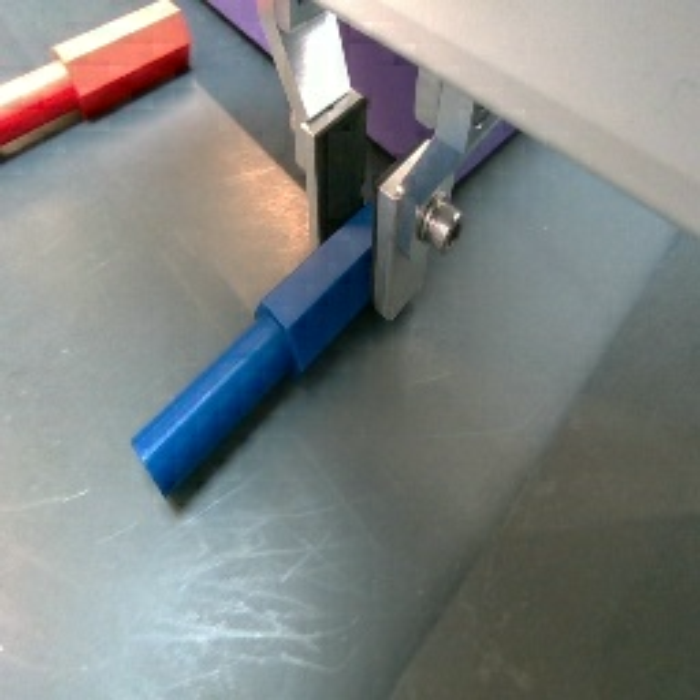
Q1. From the camera, how far is pixel (646,499)?
a. 6.5 centimetres
b. 4.6 centimetres
c. 3.3 centimetres
d. 9.2 centimetres
A1. d

Q2. From the camera, how far is pixel (395,403)?
a. 13.4 centimetres
b. 7.5 centimetres
A2. a

Q3. From the camera, how far is pixel (384,504)?
a. 12.0 centimetres
b. 2.1 centimetres
c. 6.7 centimetres
d. 3.8 centimetres
A3. a

Q4. From the camera, how far is pixel (214,280)?
a. 4.6 centimetres
b. 8.4 centimetres
c. 15.3 centimetres
d. 2.5 centimetres
A4. c

Q5. From the camera, how far is pixel (649,430)?
a. 5.8 centimetres
b. 10.5 centimetres
c. 3.2 centimetres
d. 19.0 centimetres
A5. b

Q6. From the camera, how far is pixel (474,378)?
a. 14.0 centimetres
b. 5.3 centimetres
c. 8.6 centimetres
d. 22.6 centimetres
A6. a

